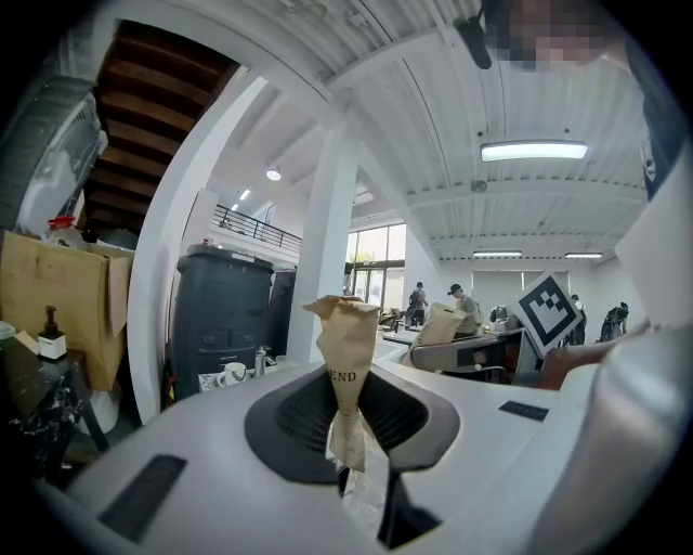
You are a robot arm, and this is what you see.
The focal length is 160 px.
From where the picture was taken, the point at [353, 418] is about 4 in away.
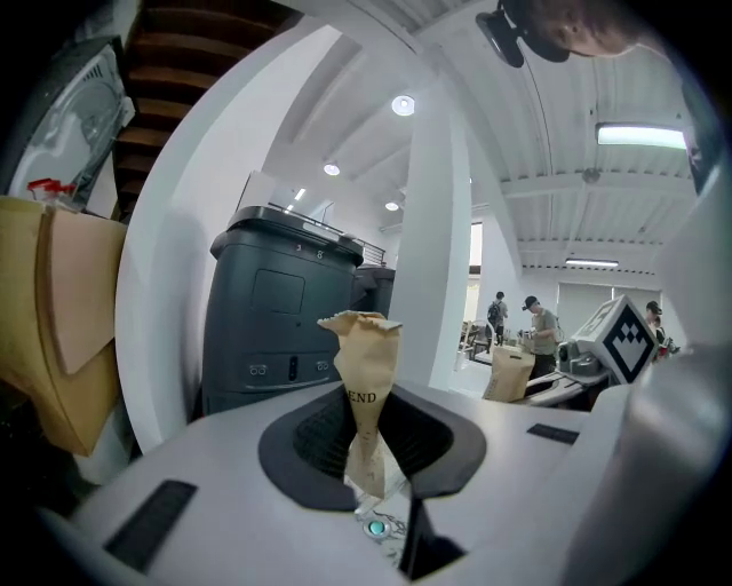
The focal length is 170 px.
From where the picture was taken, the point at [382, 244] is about 265 in away.
